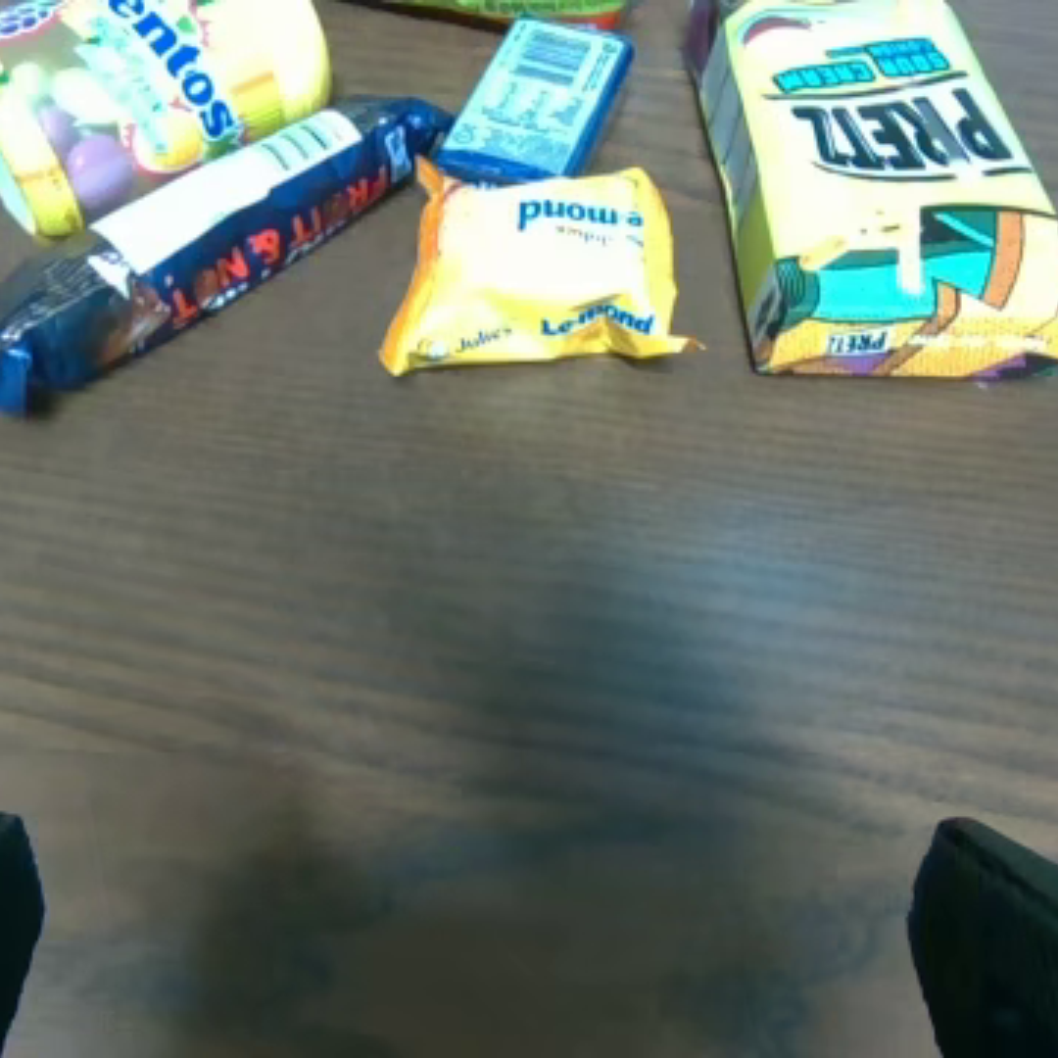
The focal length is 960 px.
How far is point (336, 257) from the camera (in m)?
0.270
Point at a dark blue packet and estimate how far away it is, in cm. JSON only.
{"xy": [130, 280], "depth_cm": 23.0}
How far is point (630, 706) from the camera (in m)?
0.200
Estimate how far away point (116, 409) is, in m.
0.241
